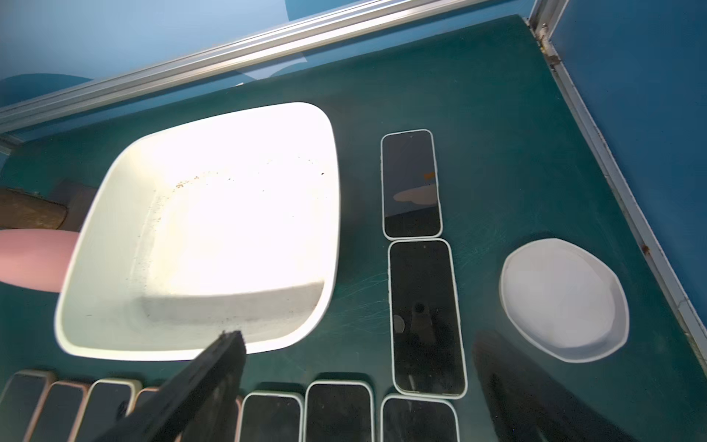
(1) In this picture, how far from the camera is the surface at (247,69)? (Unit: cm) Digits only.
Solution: 47.4
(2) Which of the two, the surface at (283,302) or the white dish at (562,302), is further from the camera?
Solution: surface at (283,302)
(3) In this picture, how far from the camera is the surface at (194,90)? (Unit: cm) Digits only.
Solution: 50.1
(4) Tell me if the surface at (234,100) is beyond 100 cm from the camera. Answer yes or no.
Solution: no
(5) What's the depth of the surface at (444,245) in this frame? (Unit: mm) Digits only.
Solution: 307
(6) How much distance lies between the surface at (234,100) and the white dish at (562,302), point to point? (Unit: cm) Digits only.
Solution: 58.5
